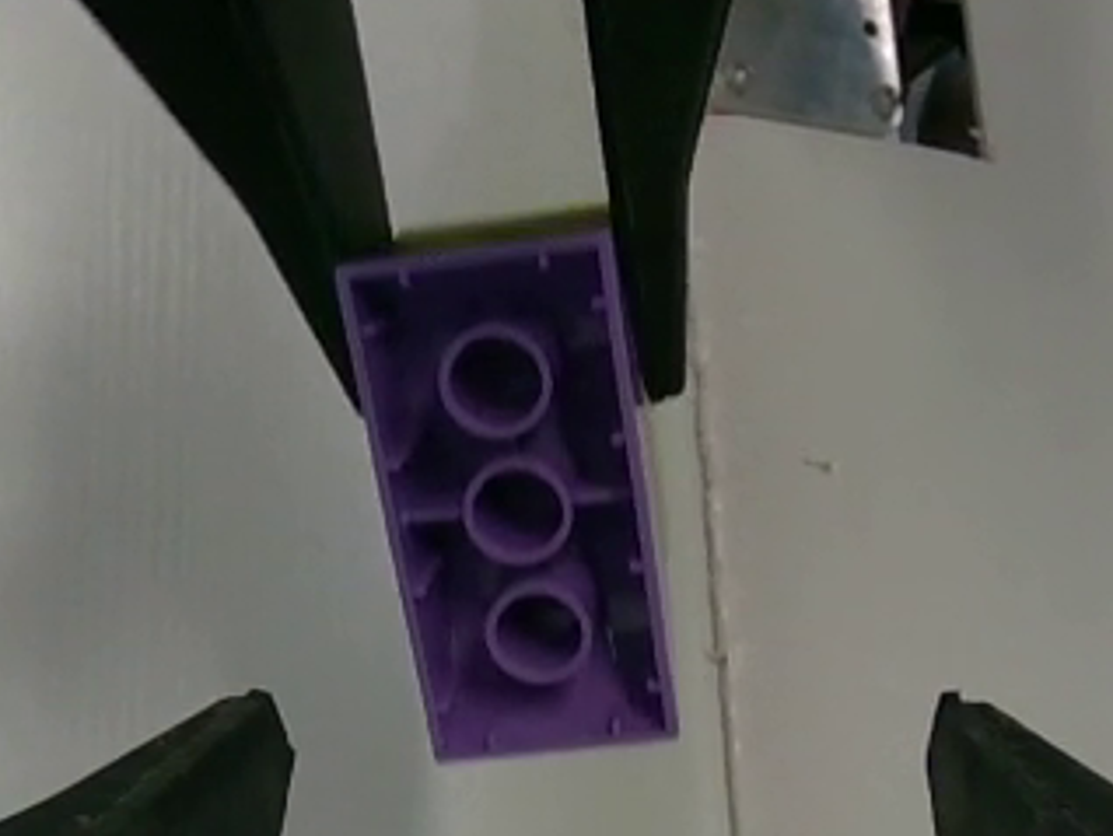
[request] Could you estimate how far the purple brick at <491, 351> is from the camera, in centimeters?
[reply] The distance between the lens and the purple brick at <491, 351> is 16.6 centimeters.
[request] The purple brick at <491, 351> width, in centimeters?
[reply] The purple brick at <491, 351> is roughly 3.1 centimeters across.
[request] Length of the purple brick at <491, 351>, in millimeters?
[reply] A ruler laid along the purple brick at <491, 351> would read about 63 millimeters.
